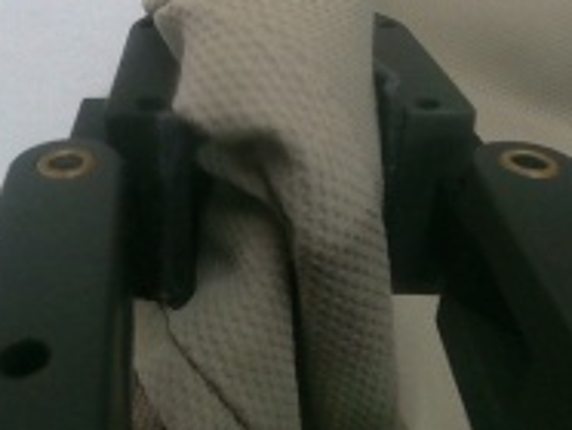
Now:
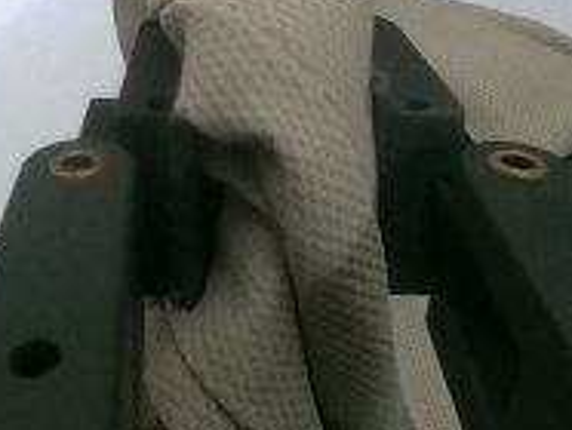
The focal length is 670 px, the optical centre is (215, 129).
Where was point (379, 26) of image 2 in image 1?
on the gripper
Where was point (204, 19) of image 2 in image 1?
moved
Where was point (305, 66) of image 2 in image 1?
moved
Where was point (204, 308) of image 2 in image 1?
moved
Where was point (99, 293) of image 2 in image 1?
on the gripper
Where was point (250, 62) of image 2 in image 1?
moved
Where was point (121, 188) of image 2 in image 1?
on the gripper
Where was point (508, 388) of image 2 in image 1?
on the gripper
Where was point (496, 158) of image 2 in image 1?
on the gripper
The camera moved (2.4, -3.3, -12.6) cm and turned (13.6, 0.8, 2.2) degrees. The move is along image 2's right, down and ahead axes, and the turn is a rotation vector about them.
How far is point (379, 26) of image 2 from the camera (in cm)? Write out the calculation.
Same point in image 1: it moves with the camera, so can't triangulate
Estimated depth ≈ 11.0 cm
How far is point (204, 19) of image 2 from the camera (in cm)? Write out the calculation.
Same point in image 1: it moved, so can't triangulate
Estimated depth ≈ 8.6 cm
